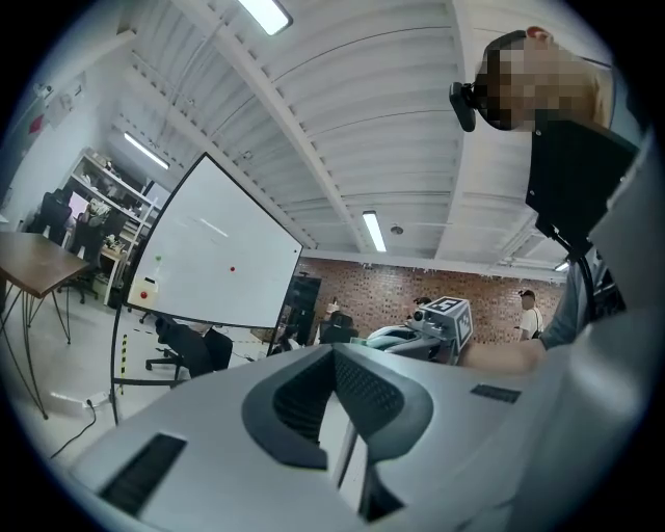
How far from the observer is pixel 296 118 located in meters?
1.544

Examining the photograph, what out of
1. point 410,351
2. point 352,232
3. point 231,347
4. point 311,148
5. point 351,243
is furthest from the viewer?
point 351,243

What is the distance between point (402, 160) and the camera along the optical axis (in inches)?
70.63

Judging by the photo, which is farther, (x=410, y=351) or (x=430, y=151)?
(x=430, y=151)

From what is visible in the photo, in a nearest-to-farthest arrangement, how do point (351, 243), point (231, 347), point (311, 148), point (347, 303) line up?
1. point (231, 347)
2. point (311, 148)
3. point (347, 303)
4. point (351, 243)

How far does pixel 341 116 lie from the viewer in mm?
1446

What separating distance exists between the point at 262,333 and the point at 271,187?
11.737 ft

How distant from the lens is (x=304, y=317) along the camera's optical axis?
3783mm

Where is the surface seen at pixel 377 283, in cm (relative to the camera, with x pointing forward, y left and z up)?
(382.4, -108.3, -53.0)

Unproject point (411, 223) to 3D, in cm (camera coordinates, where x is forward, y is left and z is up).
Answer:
(287.1, -153.3, 75.6)

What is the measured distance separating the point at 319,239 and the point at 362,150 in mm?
3208

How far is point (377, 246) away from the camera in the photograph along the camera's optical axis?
320.1cm

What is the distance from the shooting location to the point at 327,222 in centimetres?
378.8

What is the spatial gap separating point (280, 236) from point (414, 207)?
7.697 feet

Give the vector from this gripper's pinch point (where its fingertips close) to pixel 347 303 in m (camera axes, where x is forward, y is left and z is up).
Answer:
(3.800, -0.326, -1.019)

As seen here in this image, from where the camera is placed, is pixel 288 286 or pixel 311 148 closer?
pixel 288 286

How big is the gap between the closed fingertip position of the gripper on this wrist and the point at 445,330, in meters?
0.211

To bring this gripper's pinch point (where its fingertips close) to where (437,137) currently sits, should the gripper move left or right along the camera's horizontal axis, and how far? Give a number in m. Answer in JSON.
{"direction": "right", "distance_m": 1.195}

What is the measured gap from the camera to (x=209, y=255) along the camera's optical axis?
0.856m

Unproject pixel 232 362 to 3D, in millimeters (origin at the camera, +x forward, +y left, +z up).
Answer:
(1943, 1596, -1567)

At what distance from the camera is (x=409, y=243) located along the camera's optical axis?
3684 millimetres

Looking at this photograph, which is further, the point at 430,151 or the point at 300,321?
the point at 300,321

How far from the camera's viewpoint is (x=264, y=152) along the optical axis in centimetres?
214.3

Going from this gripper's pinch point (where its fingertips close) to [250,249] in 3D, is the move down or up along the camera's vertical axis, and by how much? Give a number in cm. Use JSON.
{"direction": "up", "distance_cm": 15.1}

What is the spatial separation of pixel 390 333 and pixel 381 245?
3.007m

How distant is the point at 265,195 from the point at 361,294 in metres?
3.310

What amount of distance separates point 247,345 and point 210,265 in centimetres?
286.1
